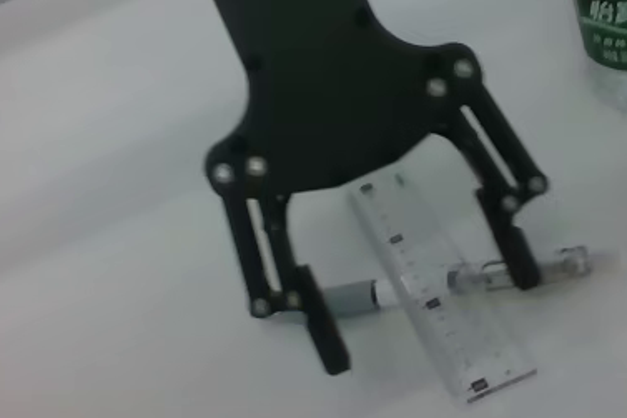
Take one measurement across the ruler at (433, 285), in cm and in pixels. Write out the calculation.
Actual size ≈ 3.1 cm
Edges: (401, 306), (467, 265)
Size in the image = sqrt((467 - 401)^2 + (306 - 265)^2) = 78 px
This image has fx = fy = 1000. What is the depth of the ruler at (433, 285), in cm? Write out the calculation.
Distance = focal length * actual size / size in the image = 1000 * 3.1 / 78 = 39.7 cm
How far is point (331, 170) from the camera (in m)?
0.296
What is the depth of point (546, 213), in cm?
41.4
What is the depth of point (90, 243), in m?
0.497
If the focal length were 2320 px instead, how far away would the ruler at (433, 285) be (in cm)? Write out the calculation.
Distance = focal length * actual size / size in the image = 2320 * 3.1 / 78 = 92.2 cm
